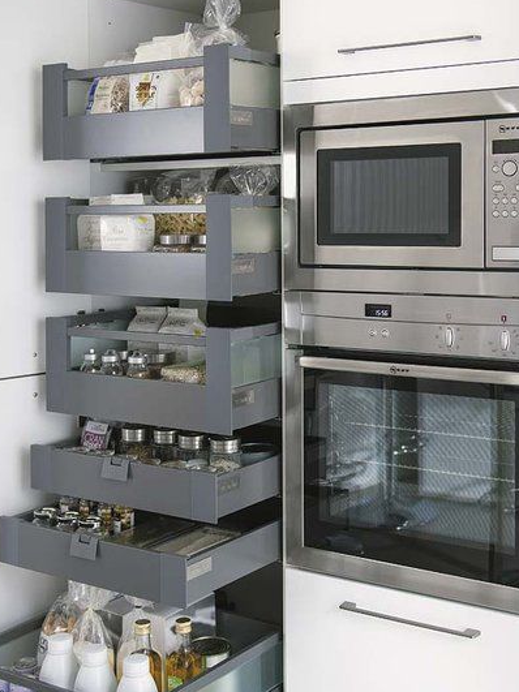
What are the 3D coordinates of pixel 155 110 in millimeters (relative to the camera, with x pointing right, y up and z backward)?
(-214, 488, -2205)

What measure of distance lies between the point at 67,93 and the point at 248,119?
468mm

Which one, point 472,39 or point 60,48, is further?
point 60,48

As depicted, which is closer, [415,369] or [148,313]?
[415,369]

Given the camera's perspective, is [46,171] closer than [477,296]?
No

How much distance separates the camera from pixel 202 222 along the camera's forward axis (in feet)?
7.35

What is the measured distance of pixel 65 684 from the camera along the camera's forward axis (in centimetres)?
223

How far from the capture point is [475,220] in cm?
197

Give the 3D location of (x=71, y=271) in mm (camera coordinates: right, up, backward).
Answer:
(-414, 163, -2351)

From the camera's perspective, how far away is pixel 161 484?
7.23 ft

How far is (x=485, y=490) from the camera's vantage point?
6.65 ft

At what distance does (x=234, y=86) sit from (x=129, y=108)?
29cm

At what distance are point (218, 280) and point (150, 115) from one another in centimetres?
39

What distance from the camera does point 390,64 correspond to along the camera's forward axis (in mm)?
2048

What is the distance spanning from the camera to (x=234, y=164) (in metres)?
2.29

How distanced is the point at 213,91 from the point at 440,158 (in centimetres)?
47

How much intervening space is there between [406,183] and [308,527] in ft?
2.47

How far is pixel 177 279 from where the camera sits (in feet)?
7.18

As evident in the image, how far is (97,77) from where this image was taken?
7.70 feet

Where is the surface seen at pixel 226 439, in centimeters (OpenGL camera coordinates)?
(-7, -20, -228)

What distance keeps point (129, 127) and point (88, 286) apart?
35 cm
